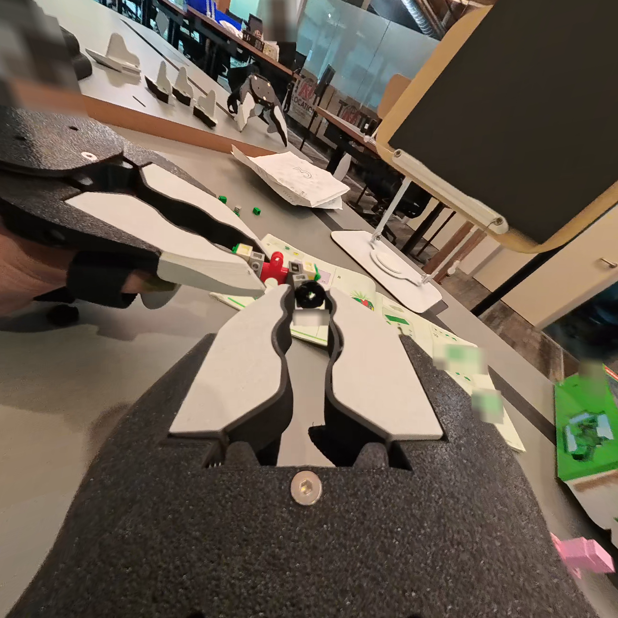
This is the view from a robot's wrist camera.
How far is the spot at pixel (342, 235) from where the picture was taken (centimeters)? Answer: 51.8 centimeters
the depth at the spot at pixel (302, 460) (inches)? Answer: 7.4 inches
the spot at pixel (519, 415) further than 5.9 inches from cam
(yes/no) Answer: yes
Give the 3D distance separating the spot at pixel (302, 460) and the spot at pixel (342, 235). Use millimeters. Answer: 424 millimeters
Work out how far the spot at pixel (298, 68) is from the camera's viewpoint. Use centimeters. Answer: 309.5 centimeters
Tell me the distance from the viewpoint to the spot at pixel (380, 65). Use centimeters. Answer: 371.0 centimeters
